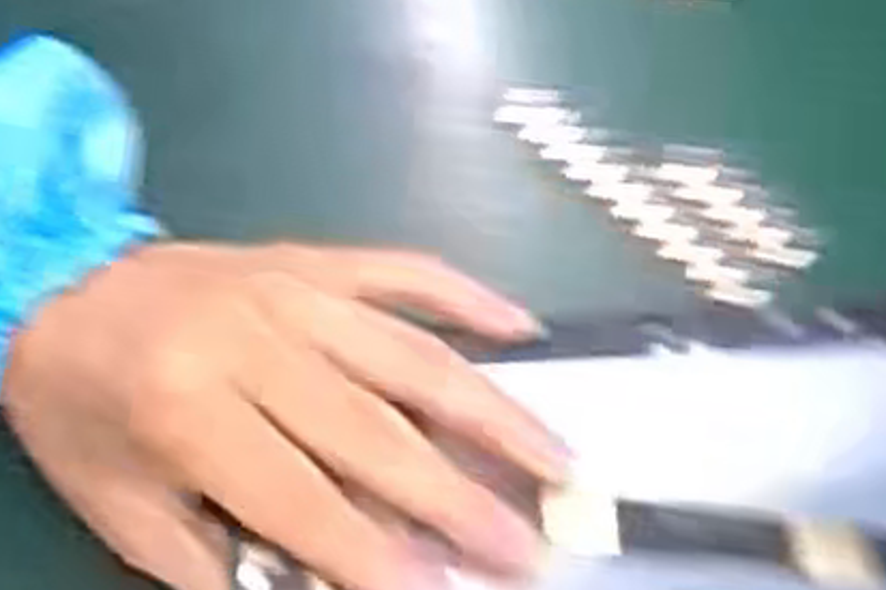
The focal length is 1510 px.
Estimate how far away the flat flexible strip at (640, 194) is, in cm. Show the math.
Edges: (510, 87), (772, 303)
True size ≈ 10.8 cm
Apparent size = √((772 − 510)² + (303 − 87)²) = 340 px
Distance from the camera = focal length × true size ÷ apparent size = 1510 × 10.8 ÷ 340 = 48.0 cm
